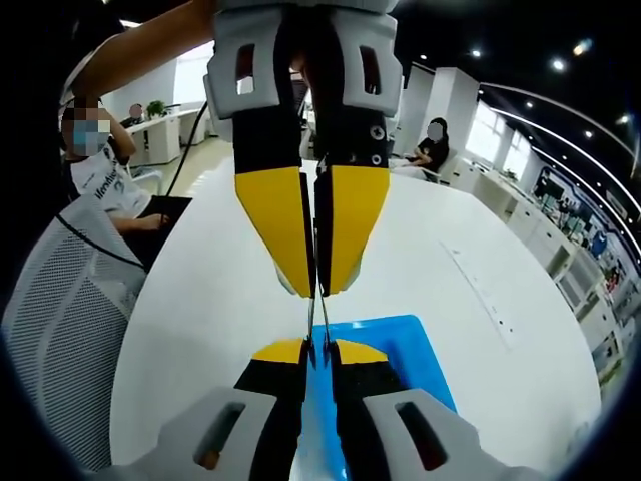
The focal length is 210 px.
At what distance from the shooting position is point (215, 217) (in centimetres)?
37.7

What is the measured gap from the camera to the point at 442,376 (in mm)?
151

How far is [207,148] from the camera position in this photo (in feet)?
10.404

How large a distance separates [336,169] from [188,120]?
4387mm

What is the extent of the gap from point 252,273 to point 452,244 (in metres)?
0.453

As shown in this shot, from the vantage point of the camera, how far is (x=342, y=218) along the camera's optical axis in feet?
0.230

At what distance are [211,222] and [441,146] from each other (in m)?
2.275

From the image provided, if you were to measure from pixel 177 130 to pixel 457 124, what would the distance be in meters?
5.212

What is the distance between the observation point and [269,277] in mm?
290

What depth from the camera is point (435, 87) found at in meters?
2.887

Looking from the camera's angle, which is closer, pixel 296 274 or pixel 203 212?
pixel 296 274

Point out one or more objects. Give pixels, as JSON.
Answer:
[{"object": "tweezers", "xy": [311, 318]}]

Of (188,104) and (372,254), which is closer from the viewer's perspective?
(372,254)

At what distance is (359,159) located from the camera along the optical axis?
2.61 inches

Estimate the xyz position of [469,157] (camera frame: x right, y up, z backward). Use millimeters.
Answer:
(3400, 2025, -3765)

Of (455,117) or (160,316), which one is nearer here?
(160,316)

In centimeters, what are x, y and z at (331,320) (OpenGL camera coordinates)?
(1.0, -9.4, -25.3)

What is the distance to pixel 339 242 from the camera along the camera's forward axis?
0.073 m
